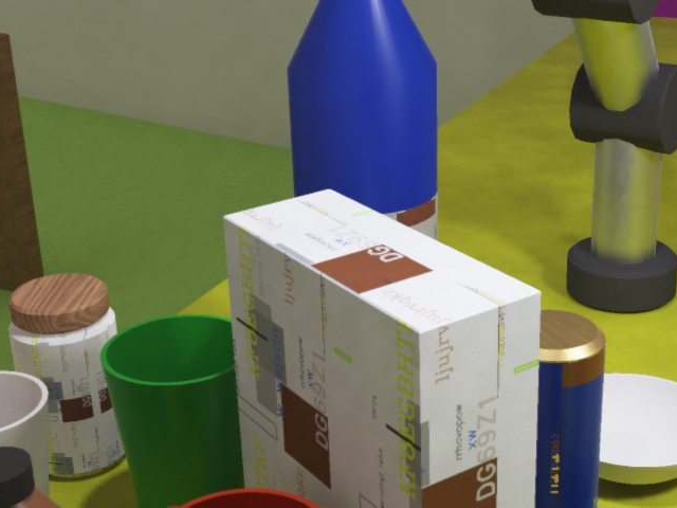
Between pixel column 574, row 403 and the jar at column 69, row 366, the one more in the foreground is pixel column 574, row 403.
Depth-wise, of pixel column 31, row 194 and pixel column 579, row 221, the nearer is pixel column 579, row 221.
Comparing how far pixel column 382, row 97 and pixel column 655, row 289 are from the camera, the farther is pixel column 655, row 289.
